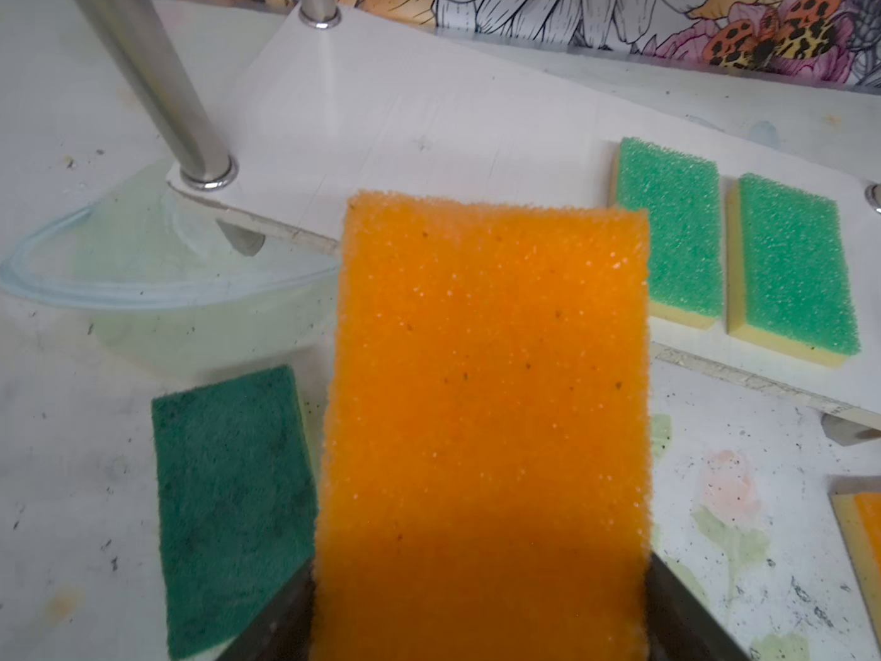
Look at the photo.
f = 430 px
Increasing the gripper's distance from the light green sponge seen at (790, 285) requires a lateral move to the left.
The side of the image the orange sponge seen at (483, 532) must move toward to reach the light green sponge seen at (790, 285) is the right.
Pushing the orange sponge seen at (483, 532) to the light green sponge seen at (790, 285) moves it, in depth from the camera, farther
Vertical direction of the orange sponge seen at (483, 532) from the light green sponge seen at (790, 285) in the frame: down
